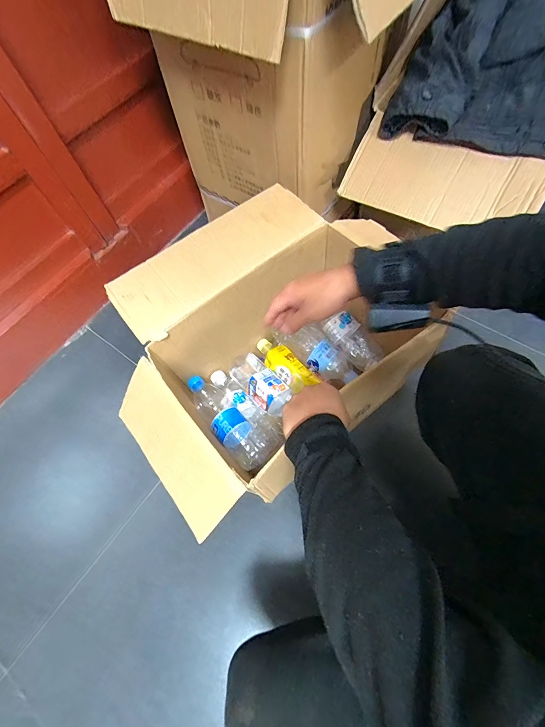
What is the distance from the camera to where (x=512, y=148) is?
2.033 feet

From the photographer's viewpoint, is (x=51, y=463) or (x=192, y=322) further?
(x=51, y=463)

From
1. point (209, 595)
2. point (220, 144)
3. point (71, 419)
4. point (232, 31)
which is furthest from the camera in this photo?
point (71, 419)

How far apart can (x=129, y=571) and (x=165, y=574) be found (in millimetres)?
72

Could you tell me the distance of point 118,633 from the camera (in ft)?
2.001

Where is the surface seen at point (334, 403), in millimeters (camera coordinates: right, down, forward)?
(82, 53, 442)

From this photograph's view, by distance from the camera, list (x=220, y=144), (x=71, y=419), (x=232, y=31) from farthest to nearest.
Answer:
(x=71, y=419)
(x=220, y=144)
(x=232, y=31)

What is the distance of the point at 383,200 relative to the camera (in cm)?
75.1

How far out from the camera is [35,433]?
31.86 inches

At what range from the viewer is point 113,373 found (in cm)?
84.7

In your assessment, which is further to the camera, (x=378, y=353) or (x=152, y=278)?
(x=378, y=353)

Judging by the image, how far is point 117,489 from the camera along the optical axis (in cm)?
71.9

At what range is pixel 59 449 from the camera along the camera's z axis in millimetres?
783

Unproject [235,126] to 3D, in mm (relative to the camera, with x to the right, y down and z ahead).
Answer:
(-74, -475, 665)

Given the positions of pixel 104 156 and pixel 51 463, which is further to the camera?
pixel 104 156

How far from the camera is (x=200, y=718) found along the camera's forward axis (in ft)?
1.806

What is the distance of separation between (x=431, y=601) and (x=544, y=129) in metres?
0.778

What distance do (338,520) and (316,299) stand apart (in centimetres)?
26.5

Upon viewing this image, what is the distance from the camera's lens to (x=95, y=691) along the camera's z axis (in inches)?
22.54

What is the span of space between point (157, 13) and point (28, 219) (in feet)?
1.566

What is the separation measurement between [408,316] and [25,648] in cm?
86.7

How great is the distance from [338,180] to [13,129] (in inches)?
25.63

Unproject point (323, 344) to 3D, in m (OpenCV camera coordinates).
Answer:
(0.106, -0.039, 0.686)
